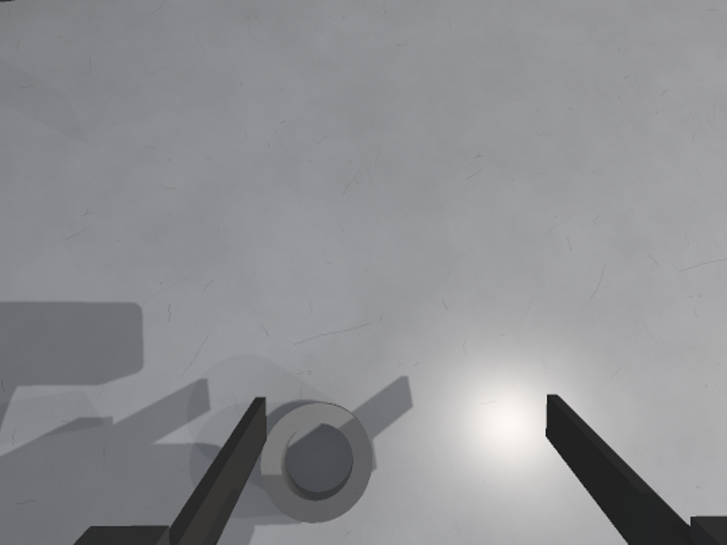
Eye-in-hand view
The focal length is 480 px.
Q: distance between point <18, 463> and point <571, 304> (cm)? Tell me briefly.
In the real scene, point <18, 463> and point <571, 304> are separated by 28.3 cm, point to point.
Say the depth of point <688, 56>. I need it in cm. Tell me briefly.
From where the picture was taken, point <688, 56> is about 29.9 cm away.
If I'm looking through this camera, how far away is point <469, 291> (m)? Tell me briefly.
Point <469, 291> lies at roughly 0.257 m from the camera.
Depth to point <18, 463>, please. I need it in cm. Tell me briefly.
From the viewpoint of this photo, point <18, 463> is 23.3 cm away.
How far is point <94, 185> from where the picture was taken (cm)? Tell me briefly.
The camera is separated from point <94, 185> by 26.6 cm.
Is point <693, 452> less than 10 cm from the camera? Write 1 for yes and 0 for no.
0
